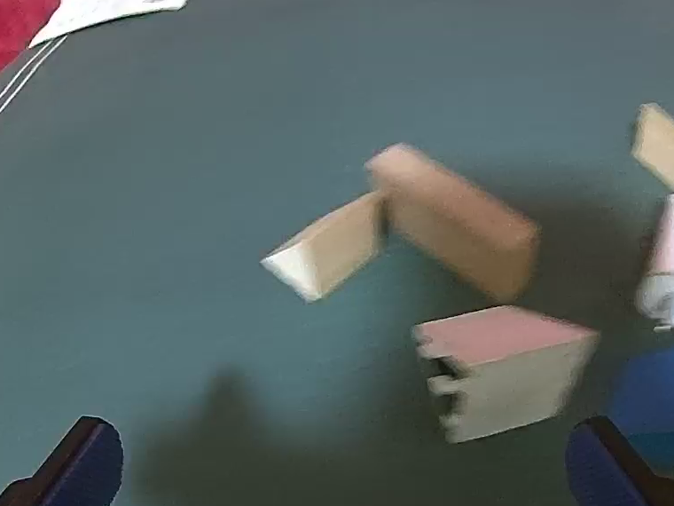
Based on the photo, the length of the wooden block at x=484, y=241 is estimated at 63 mm.
